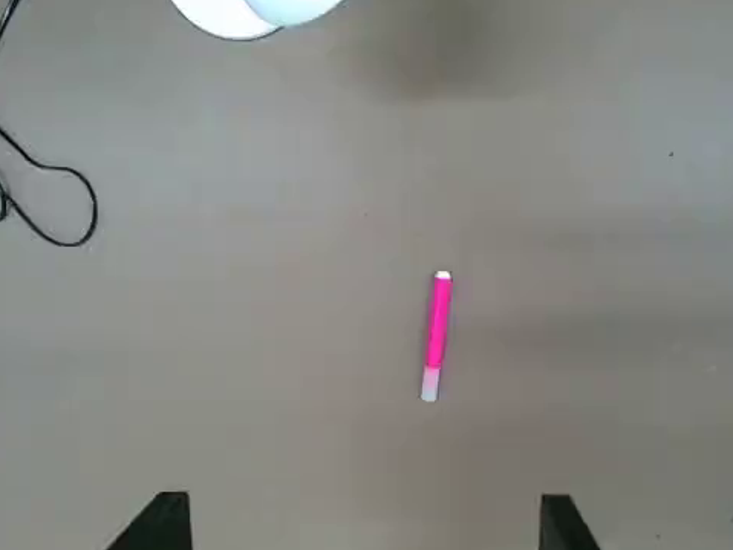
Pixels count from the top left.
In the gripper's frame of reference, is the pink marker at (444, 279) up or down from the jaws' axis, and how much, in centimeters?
2.6 centimetres up
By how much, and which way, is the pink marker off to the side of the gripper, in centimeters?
4.4 centimetres right
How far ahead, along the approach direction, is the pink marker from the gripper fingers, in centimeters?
44.0 centimetres
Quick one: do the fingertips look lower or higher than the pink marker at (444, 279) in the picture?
lower
